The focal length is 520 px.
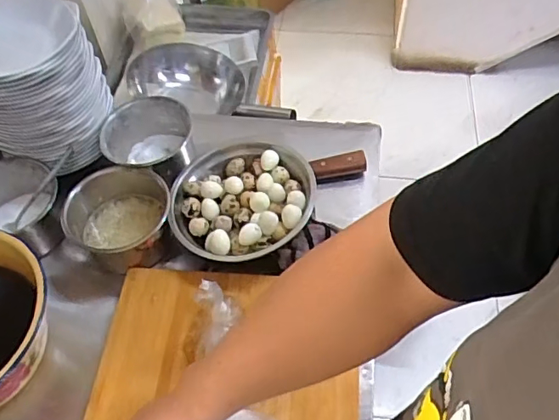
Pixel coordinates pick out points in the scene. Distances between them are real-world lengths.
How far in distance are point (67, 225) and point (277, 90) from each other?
0.820 metres

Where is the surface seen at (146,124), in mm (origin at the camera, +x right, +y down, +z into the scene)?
(-202, -130, 785)

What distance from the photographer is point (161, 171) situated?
713mm

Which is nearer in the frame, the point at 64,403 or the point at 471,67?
the point at 64,403

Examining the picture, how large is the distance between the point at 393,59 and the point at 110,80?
1.472m

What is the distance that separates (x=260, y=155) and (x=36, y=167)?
1.008ft

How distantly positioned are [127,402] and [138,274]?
16.1cm

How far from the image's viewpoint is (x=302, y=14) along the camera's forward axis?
2.379 meters

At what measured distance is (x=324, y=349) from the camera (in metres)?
0.378

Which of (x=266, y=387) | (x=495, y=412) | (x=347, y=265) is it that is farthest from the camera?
(x=266, y=387)

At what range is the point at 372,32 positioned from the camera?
92.02 inches

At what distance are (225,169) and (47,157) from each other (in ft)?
0.785

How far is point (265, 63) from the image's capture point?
1221 mm

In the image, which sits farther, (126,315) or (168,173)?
(168,173)

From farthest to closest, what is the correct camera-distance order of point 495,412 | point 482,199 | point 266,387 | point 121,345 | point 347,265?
point 121,345, point 266,387, point 347,265, point 482,199, point 495,412

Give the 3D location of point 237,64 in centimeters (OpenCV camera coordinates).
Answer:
(-8.3, -28.8, 102.1)

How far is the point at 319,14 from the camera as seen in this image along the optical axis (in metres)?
2.550

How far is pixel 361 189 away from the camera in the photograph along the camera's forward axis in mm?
749

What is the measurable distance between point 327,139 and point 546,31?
62.11 inches

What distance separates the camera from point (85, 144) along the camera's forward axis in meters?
0.697

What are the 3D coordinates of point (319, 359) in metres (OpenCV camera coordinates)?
(0.030, 0.110, 0.383)

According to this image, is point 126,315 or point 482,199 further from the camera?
point 126,315

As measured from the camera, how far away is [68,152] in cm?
68.8
